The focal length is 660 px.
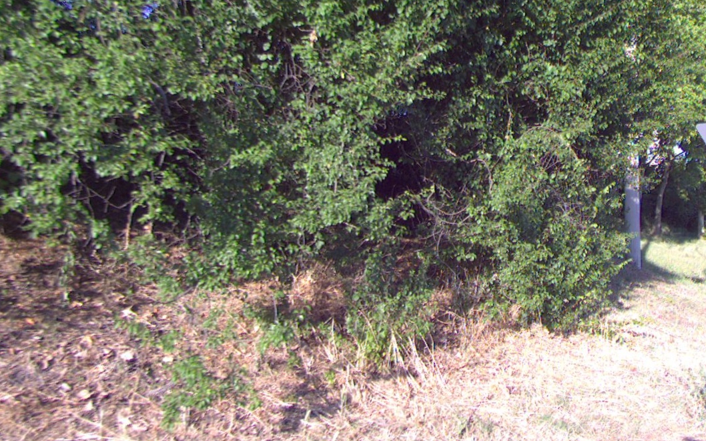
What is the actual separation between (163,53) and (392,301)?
2.50 meters

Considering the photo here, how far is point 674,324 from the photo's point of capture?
27.7 feet

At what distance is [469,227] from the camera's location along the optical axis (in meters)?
5.90

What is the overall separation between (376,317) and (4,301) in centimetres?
253

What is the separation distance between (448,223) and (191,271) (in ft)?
10.1

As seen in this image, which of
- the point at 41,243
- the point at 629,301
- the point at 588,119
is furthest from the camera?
the point at 629,301

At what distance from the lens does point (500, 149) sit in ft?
20.8

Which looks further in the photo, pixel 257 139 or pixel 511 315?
pixel 511 315

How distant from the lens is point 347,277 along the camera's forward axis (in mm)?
5351

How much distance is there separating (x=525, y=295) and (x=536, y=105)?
1.84 meters

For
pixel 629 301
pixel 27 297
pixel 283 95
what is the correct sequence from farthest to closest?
pixel 629 301 → pixel 27 297 → pixel 283 95

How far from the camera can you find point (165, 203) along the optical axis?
313 centimetres

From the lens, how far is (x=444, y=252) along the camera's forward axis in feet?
20.0

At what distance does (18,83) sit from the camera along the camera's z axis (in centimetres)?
316

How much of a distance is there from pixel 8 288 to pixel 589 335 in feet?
17.3

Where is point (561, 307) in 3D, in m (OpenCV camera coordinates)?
(2.15, 0.87, 6.59)

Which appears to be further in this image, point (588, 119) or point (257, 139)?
point (588, 119)

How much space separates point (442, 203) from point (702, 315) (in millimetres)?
6683

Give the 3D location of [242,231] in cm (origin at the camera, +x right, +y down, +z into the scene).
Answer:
(-70, 7, 446)

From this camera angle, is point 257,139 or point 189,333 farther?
point 189,333

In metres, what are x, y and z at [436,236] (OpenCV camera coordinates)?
(0.79, 0.15, 6.13)

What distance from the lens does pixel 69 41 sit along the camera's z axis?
3.56 m

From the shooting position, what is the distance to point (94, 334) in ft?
14.7
